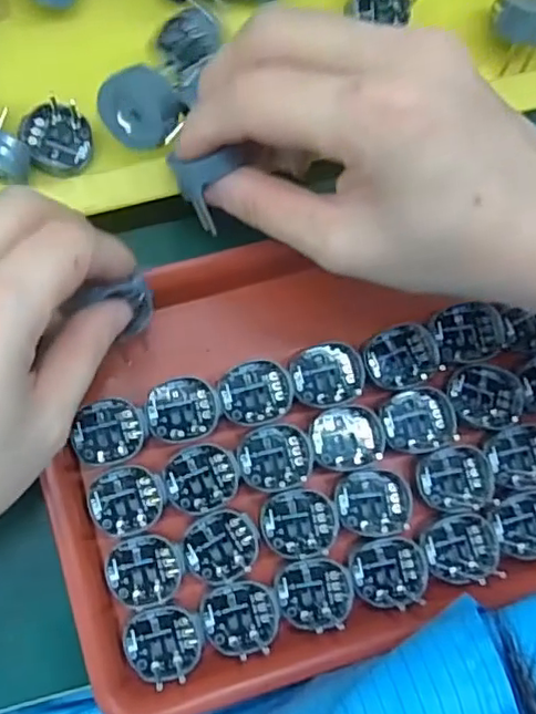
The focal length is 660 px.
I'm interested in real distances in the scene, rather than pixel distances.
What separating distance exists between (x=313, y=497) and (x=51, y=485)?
0.099 m

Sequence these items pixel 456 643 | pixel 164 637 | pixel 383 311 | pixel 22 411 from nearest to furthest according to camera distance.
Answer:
pixel 22 411 < pixel 456 643 < pixel 164 637 < pixel 383 311

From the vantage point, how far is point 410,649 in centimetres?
21.5

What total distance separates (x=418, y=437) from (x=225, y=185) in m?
0.126

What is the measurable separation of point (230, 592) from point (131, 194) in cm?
15.3

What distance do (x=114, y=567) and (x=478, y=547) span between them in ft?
0.461

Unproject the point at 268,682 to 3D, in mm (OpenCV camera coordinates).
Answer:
(-1, 116, 241)

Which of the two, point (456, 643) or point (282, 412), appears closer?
point (456, 643)

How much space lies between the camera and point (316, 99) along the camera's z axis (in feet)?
0.578

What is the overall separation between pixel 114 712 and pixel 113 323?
0.436ft

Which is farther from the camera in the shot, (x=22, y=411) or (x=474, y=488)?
(x=474, y=488)

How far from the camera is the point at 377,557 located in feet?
0.860

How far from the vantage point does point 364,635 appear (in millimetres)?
251

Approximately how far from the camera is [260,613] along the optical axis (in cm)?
25.1

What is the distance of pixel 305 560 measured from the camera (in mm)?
255

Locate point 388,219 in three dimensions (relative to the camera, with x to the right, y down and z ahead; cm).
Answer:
(3.3, -3.9, 19.3)

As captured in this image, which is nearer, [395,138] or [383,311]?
[395,138]

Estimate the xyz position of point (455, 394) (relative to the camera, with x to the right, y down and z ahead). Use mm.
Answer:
(73, 15, 279)

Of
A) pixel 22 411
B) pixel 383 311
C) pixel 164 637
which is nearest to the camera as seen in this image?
pixel 22 411

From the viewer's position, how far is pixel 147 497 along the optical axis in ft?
0.806

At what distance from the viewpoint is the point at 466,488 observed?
10.78 inches

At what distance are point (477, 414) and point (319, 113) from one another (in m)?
0.152

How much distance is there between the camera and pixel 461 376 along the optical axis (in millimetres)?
280
